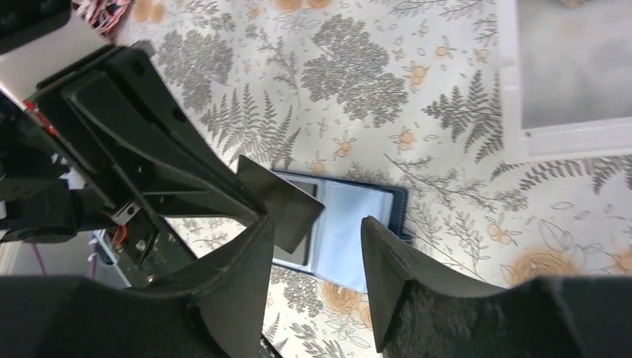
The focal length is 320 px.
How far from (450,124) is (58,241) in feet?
1.644

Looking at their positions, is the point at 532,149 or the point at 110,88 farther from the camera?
the point at 532,149

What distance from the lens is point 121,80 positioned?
0.176 m

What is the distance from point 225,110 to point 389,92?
8.21 inches

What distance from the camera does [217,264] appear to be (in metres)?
0.086

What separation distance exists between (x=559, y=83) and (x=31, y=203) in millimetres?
546

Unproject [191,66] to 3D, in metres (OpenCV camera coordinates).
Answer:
(-0.172, -0.157, 0.434)

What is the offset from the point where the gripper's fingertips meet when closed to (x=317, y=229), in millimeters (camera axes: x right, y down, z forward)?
(-1, 29, 176)

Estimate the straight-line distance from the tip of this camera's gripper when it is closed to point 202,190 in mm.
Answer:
90

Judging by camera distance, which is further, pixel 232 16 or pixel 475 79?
pixel 232 16

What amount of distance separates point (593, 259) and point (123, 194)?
33.0cm

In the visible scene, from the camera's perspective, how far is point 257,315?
110 mm

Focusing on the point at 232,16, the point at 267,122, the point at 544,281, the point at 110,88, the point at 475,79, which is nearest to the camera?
the point at 544,281

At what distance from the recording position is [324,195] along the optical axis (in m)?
0.323

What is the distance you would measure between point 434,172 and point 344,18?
180 mm

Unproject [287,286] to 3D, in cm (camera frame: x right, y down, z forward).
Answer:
(-3.5, 11.3, 35.3)

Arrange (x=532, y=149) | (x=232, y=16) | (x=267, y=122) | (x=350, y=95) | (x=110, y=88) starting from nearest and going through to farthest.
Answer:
(x=110, y=88) → (x=532, y=149) → (x=350, y=95) → (x=267, y=122) → (x=232, y=16)

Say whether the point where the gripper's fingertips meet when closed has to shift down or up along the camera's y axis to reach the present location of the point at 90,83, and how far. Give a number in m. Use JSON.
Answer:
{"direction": "up", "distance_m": 0.069}

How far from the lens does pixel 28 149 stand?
25.3 cm

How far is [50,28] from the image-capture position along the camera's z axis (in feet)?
0.536

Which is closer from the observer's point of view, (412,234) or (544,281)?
(544,281)

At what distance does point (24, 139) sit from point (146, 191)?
0.416 ft

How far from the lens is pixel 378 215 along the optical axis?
293mm

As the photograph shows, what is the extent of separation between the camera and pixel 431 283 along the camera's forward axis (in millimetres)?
71

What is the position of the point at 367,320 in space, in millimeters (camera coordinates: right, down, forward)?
(46, 132, 309)

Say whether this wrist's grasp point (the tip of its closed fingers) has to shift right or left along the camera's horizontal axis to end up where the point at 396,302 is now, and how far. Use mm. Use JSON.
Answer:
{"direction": "right", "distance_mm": 20}

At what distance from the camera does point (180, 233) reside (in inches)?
17.25
